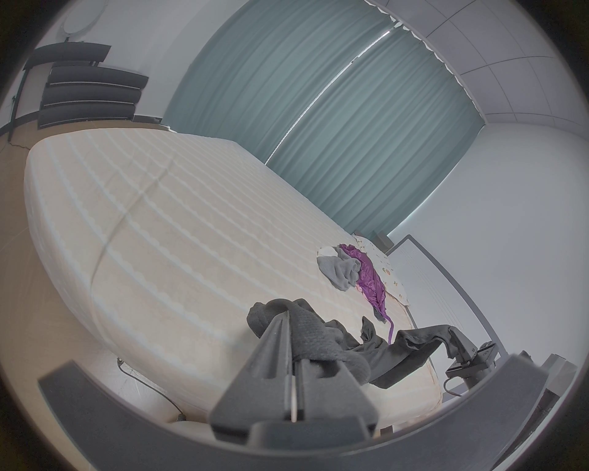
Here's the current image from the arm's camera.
**Question:** If I'm looking through this camera, how far away is point [399, 126]? Give it in m.
**Answer:** 1.30

**Question:** Does point [417, 264] appear closer to the camera than point [358, 239] in this picture? Answer yes or no.
**Answer:** Yes

**Question:** Depth to point [368, 315], please. Give it in m.
**Answer:** 0.62

**Question:** What's the camera's distance to point [372, 254]? Give it in m.
**Answer:** 1.26

**Question:** Need the closer of point [242, 234] and point [363, 142] to the camera.
**Answer:** point [242, 234]

**Question:** Let me check the distance from point [368, 315] to point [417, 264]. Give it in m.
**Answer:** 0.98

**Question:** Measure how far point [358, 239] and point [399, 126] are from each other. Give it in m.
**Answer:** 1.33

